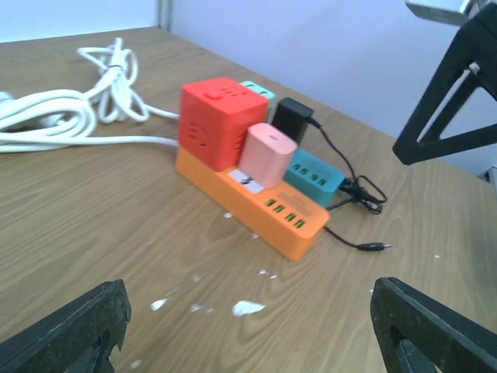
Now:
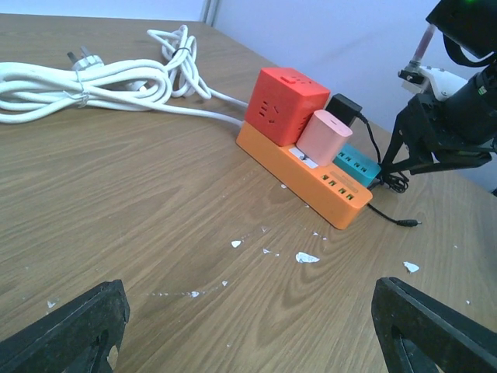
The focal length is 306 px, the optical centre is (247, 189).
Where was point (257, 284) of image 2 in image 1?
[178, 357]
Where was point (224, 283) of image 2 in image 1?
[135, 364]
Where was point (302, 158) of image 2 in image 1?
[244, 181]
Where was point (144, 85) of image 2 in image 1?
[61, 118]
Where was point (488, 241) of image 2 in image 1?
[477, 241]
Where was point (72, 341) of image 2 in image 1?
on the gripper
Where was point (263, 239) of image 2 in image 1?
[194, 292]
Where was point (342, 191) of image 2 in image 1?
[291, 217]
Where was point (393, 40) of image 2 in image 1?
[357, 22]
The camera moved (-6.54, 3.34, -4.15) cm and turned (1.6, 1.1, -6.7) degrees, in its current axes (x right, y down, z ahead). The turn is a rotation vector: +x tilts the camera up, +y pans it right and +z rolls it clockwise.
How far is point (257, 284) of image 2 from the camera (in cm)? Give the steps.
Match in image 1: (178, 357)
Lens distortion: small
Corrected for the turn = (178, 357) rotated by (-1.6, -1.1, 6.7) degrees = (151, 359)
Shift in x = 151 - 257 = -106 px
Pixels from centre = 151 - 247 = -96 px
Depth = (focal length * move right - pixels from centre * move ahead) / shift = (306 * (-6.54) - (-96) * (-4.15)) / (-106) = (-2001.24 - 398.4) / (-106) = -2399.64 / (-106) = 22.6 cm
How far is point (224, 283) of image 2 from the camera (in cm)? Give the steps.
Match in image 1: (135, 364)
Lens distortion: small
Corrected for the turn = (135, 364) rotated by (-1.6, -1.1, 6.7) degrees = (106, 362)
Shift in x = 106 - 224 = -118 px
Pixels from centre = 106 - 247 = -141 px
Depth = (focal length * move right - pixels from centre * move ahead) / shift = (306 * (-6.54) - (-141) * (-4.15)) / (-118) = (-2001.24 - 585.15) / (-118) = -2586.39 / (-118) = 21.9 cm
